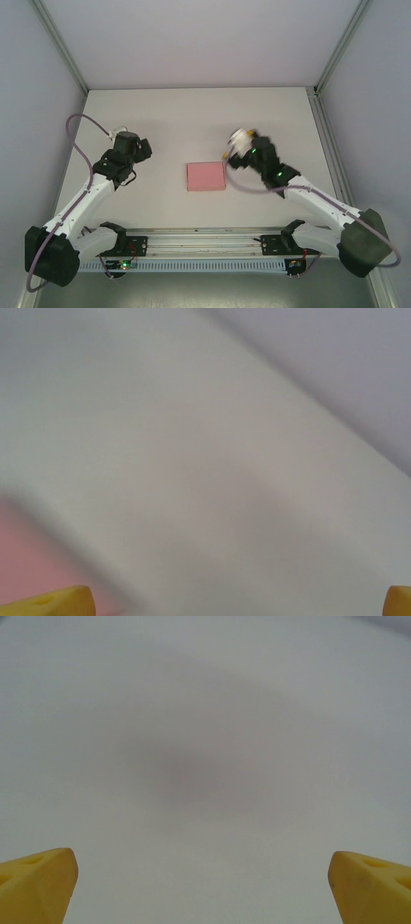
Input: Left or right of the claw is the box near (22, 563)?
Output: left
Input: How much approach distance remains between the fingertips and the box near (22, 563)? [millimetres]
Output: 108 mm
